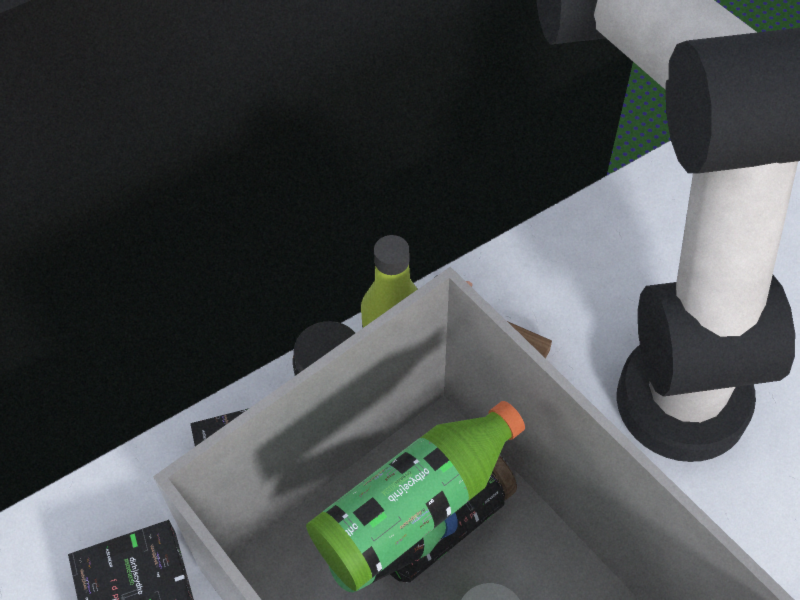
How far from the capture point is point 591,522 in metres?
0.989

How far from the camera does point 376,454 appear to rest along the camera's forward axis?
3.552 feet

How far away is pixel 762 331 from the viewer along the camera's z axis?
94.6 centimetres

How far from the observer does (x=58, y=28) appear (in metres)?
0.944

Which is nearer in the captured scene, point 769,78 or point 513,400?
point 769,78

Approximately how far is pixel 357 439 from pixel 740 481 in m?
0.373

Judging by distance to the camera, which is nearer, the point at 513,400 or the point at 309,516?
the point at 513,400

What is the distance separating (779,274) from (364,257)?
1.833 feet

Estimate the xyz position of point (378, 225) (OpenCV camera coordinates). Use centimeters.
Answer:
(-2.9, -9.9, 146.9)

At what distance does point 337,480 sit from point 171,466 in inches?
10.11

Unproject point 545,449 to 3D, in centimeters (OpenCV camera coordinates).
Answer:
(12.9, 13.3, 97.8)

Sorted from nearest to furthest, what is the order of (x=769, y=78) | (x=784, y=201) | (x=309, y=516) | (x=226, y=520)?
(x=769, y=78), (x=784, y=201), (x=226, y=520), (x=309, y=516)

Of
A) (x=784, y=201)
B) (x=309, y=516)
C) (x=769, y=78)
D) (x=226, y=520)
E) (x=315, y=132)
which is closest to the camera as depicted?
(x=769, y=78)

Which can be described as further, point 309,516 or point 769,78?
point 309,516

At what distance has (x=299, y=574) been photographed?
3.344 ft

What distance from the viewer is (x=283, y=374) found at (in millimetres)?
1135

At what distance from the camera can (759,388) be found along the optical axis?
112.0cm

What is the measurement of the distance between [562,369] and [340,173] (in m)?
0.384

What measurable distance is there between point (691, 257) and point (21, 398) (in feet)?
2.638

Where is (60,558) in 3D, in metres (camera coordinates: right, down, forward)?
(-0.318, 0.243, 1.033)

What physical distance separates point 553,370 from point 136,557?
418 mm

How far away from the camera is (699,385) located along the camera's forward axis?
96.5cm

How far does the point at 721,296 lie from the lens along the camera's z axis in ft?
3.006
